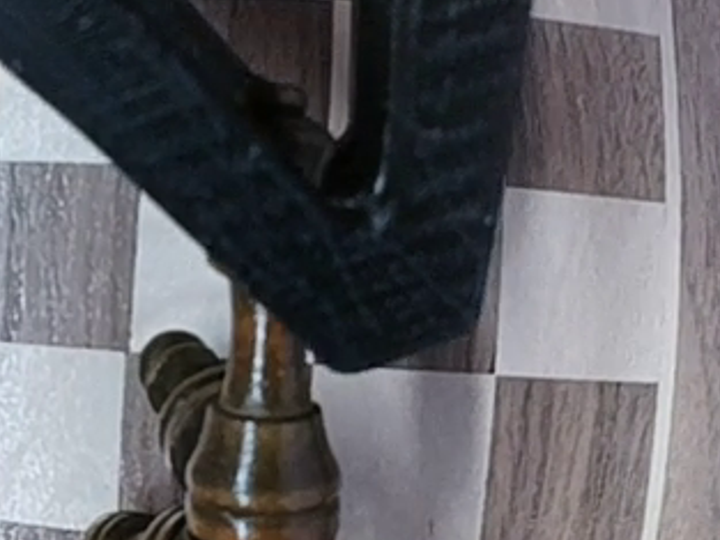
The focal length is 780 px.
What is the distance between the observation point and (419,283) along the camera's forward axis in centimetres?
6.7

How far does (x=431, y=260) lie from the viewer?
66mm

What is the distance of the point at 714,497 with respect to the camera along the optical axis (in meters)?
0.127

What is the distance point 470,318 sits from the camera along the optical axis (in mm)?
69

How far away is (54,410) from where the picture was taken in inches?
4.66

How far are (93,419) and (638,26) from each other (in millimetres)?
117

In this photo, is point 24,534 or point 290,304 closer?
point 290,304

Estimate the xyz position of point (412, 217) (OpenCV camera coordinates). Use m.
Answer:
(0.004, -0.004, 0.064)

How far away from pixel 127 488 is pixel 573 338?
77 mm

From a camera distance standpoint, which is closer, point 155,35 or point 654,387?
point 155,35

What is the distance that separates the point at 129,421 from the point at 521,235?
70 mm

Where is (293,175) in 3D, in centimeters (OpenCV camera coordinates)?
(-0.5, -0.7, 6.1)

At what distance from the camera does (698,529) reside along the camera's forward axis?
126mm

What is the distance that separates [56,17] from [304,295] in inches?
1.19

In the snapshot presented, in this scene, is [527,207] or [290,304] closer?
[290,304]

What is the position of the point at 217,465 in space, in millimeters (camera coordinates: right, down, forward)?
(-14, 20, 78)

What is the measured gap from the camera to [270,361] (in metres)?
0.078

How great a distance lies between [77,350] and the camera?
0.120m

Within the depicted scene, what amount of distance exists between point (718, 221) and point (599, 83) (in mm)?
32

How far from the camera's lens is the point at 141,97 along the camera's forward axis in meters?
0.055
